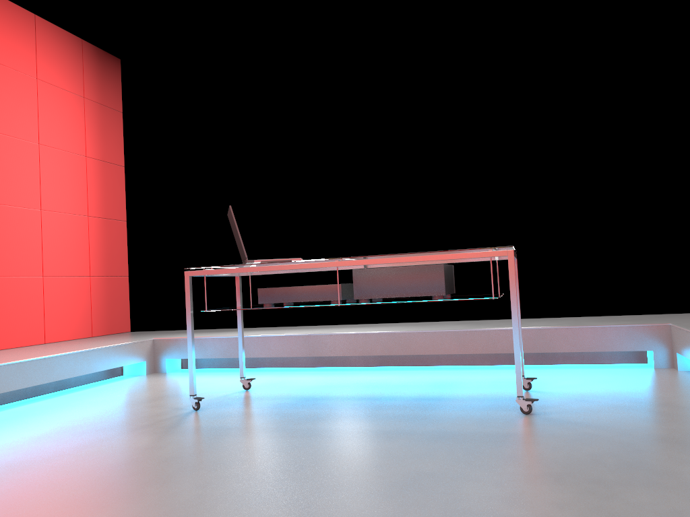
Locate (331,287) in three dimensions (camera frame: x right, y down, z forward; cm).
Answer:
(-7, 14, 285)

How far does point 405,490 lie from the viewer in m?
1.62

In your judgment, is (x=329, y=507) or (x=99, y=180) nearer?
(x=329, y=507)

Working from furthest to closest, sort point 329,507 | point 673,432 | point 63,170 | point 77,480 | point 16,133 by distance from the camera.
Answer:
1. point 63,170
2. point 16,133
3. point 673,432
4. point 77,480
5. point 329,507

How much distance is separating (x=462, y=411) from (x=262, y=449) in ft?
2.97

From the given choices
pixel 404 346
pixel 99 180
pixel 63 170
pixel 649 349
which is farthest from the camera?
pixel 99 180

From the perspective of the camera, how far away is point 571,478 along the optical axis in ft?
5.41

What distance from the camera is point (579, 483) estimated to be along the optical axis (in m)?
1.61

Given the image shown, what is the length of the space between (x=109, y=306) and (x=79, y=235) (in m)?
0.68

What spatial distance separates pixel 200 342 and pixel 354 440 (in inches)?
92.2

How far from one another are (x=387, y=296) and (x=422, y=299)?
16 centimetres

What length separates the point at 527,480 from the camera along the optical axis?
1644 mm

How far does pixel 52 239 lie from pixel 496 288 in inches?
133

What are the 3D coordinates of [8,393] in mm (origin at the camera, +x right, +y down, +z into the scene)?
(-1907, 766, 3386)

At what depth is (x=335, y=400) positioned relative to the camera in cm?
294

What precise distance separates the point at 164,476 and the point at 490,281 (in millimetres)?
3115

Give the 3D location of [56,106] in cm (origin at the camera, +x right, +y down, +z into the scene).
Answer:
(-227, -120, 469)

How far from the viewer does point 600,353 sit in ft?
12.0

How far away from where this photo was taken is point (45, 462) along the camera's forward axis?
209 cm

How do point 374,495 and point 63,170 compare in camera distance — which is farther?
point 63,170

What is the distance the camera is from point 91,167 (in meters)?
5.03

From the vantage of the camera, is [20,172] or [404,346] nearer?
[404,346]

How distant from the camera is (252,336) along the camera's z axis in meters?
4.14
